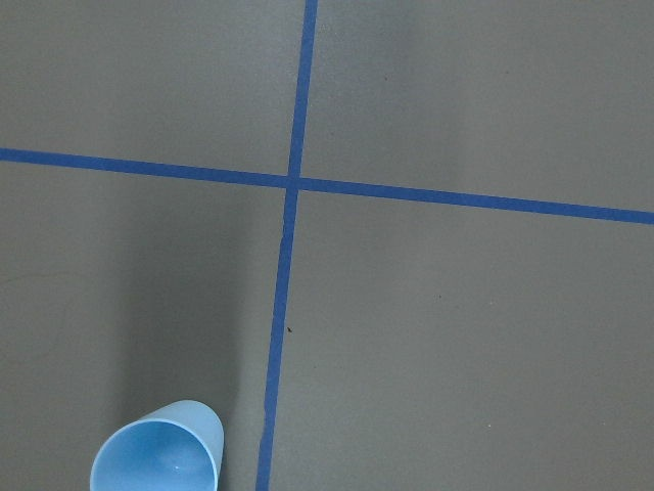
Q: What's the range from the camera to the spot at column 246, row 408, in metres?
A: 0.368 metres.
Q: the depth at the spot at column 334, row 107, in metres?
A: 0.383 metres.
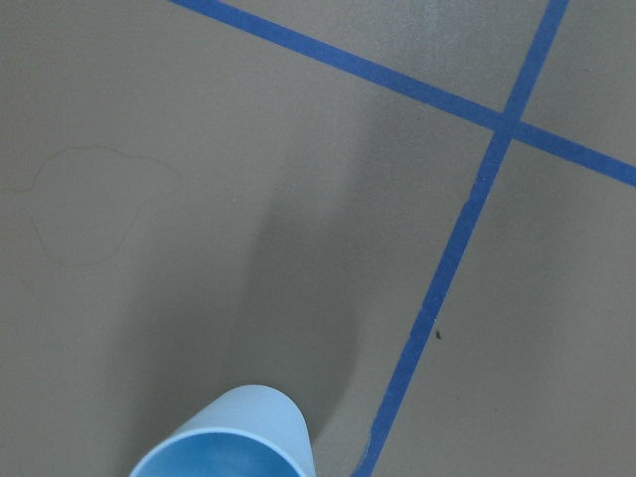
Q: What's the range from the camera to the spot at column 248, row 149, in metres?
A: 0.248 metres.
Q: the depth at the spot at column 517, row 187, in metres?
A: 0.243 metres.
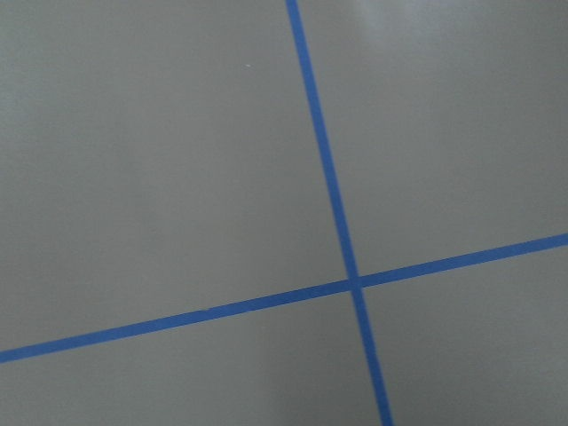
Q: What's the range from the camera to the spot at column 240, row 120, in metres?
A: 0.360 metres.
Q: the depth at the spot at column 458, row 43, in metres?
A: 0.363 metres.
